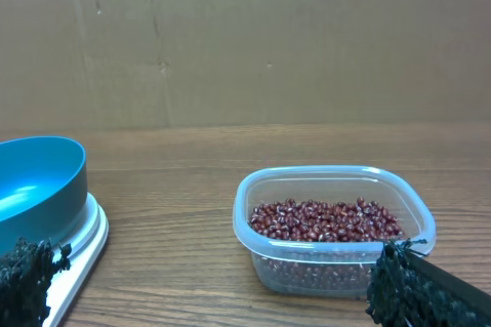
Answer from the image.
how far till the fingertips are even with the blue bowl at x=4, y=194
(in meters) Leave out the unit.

0.249

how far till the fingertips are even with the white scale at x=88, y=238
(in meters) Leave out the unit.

0.189

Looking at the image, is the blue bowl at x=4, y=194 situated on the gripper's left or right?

left

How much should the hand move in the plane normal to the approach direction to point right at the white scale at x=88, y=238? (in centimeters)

13.0 left; 15.6 down

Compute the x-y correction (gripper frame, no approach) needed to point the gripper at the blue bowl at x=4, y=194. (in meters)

0.248 left; 0.144 down

